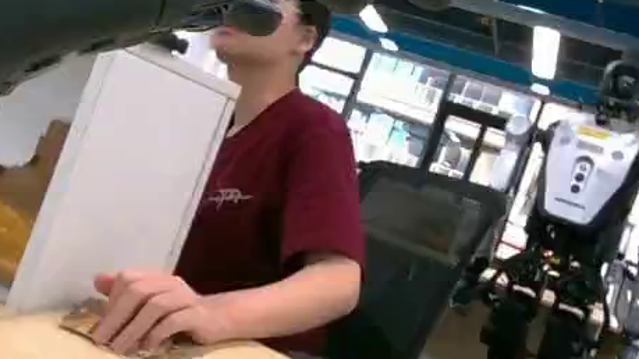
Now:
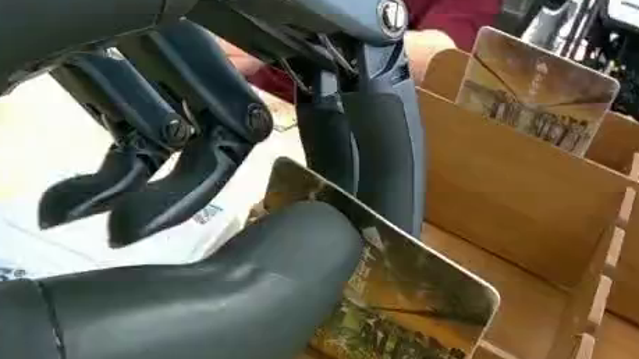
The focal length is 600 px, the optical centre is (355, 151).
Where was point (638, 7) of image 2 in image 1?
[571, 203]
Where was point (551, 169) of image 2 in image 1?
out of view
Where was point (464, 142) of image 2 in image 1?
out of view
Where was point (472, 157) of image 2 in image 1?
out of view
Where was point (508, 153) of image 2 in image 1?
out of view
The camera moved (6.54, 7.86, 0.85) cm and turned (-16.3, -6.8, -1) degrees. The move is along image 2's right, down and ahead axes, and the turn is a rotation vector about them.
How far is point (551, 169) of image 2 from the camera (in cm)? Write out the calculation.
Same point in image 1: out of view, so can't triangulate
Estimated depth ≈ 22.0 cm
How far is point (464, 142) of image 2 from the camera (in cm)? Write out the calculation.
Same point in image 1: out of view, so can't triangulate
Estimated depth ≈ 23.1 cm
